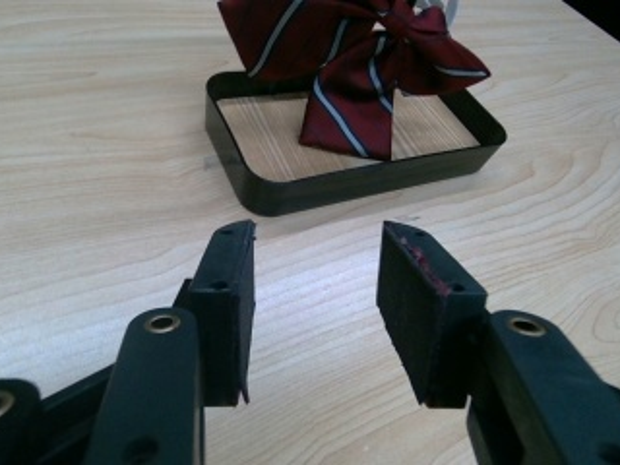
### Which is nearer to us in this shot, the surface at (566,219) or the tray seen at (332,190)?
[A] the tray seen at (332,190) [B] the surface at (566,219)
A

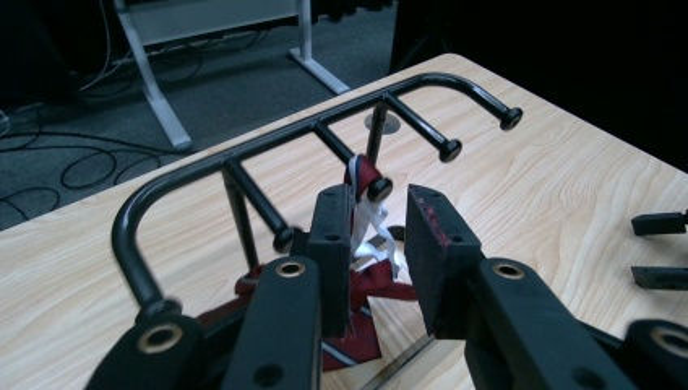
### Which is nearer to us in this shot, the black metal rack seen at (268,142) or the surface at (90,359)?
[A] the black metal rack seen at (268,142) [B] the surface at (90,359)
A

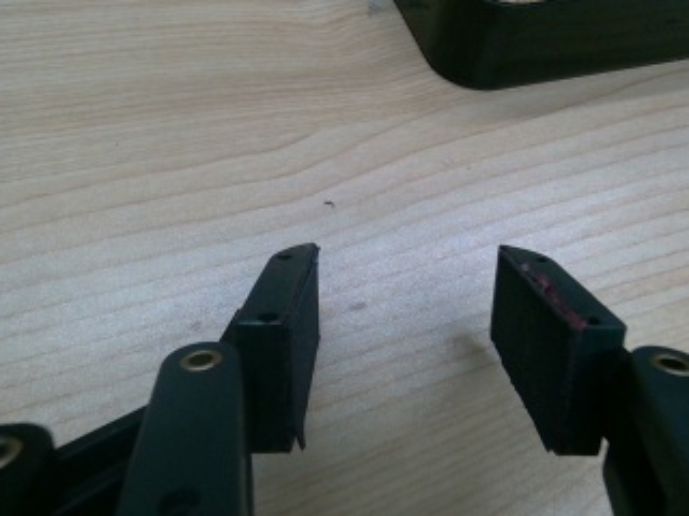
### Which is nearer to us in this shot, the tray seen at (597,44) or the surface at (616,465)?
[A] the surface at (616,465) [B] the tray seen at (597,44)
A

